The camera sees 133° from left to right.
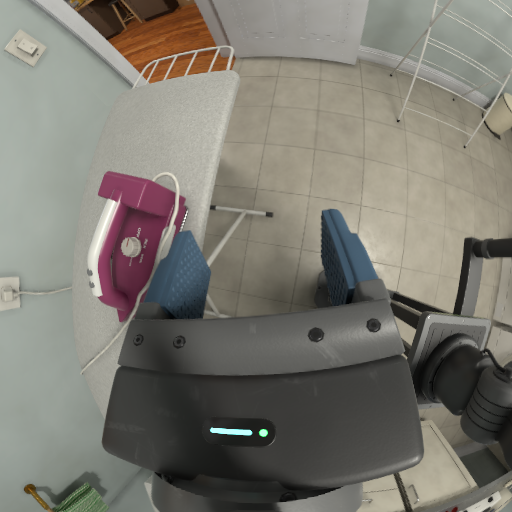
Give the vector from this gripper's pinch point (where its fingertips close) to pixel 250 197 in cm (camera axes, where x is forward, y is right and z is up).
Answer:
(112.0, -3.4, 33.2)

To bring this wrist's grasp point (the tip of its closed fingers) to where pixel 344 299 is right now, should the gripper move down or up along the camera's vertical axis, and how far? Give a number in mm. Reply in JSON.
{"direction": "down", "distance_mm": 25}

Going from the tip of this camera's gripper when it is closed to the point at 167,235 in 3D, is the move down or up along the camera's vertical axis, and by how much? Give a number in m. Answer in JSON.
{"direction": "up", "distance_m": 0.024}

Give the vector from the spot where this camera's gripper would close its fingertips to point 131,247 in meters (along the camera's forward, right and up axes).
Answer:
(0.185, -0.202, 0.007)

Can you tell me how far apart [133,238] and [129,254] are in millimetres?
30

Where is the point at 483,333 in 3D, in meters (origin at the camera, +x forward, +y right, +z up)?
(0.239, 0.430, -0.147)

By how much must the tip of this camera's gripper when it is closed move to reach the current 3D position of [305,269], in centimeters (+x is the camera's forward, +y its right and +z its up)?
(106.3, 27.0, -8.1)

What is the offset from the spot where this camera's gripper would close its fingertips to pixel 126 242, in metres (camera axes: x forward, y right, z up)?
(0.187, -0.214, 0.015)

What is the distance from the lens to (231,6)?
2.421ft

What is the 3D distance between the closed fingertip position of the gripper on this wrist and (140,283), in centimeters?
28.8

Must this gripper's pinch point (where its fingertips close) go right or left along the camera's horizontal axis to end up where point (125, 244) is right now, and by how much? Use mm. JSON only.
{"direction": "left", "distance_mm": 216}

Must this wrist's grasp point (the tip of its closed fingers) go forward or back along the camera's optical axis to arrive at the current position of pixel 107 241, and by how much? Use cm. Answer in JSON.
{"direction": "forward", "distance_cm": 12.5}

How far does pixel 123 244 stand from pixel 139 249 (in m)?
0.030

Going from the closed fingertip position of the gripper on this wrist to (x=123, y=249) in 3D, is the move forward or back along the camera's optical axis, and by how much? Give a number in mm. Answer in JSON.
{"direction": "forward", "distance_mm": 188}

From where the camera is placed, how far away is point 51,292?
17.07 inches

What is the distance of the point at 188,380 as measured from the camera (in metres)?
0.055

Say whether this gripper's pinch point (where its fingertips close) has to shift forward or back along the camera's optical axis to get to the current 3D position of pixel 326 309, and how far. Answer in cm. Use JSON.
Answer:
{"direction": "back", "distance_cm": 6.7}

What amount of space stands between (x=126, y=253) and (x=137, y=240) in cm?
2.9

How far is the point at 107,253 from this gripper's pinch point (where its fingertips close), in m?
0.247

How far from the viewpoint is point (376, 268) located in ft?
3.670
